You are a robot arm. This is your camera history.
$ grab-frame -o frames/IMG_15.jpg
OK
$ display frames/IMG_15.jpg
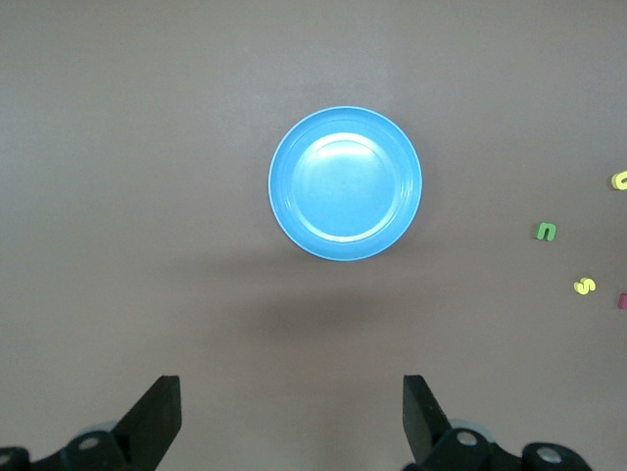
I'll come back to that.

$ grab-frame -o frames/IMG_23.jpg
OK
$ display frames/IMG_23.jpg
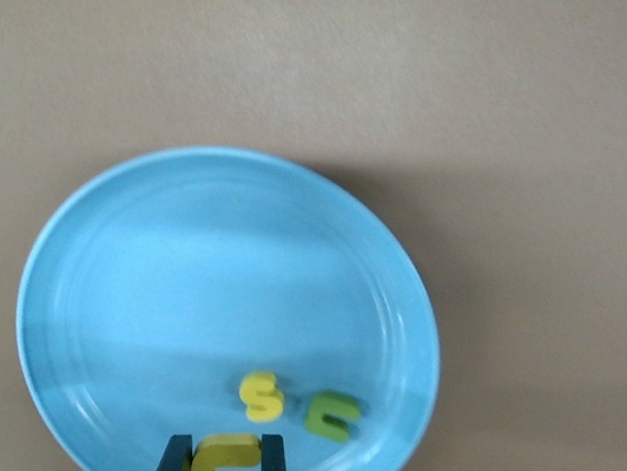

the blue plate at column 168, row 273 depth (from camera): 221 mm.
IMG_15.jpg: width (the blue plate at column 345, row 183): 199 mm.
